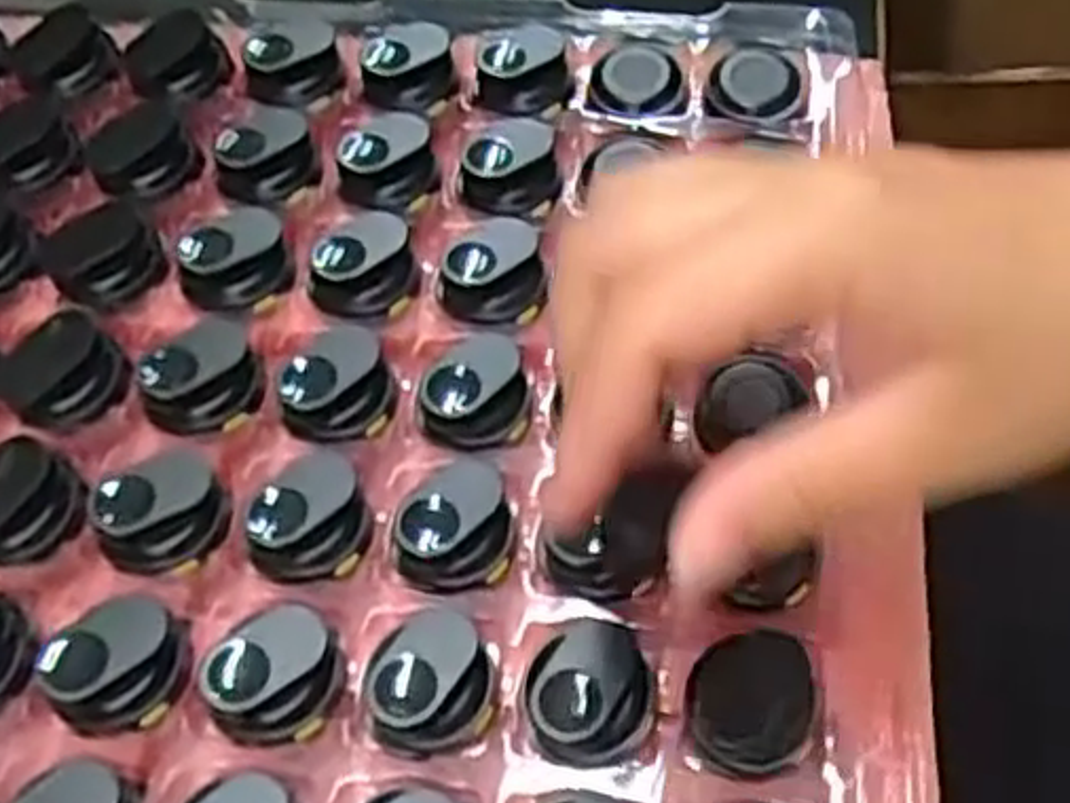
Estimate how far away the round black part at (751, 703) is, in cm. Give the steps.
Opposite edges: (751, 630), (751, 778)
Real size ≈ 3.3 cm
Size in the image = 778 - 630 = 148 px
Focal length ≈ 1270 px
Distance from the camera = focal length · real size / size in the image = 1270 · 3.3 / 148 = 28.3 cm
